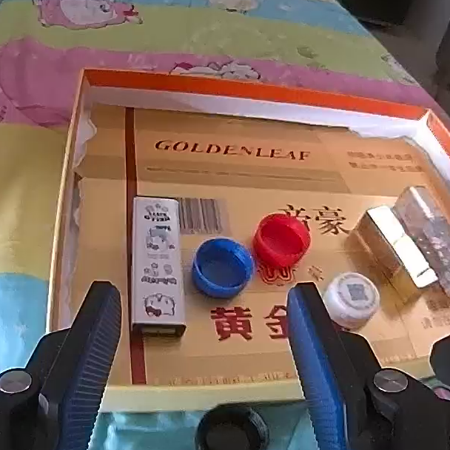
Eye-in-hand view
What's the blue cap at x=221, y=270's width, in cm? 3.1 centimeters
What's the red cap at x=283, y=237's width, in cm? 3.1 centimeters
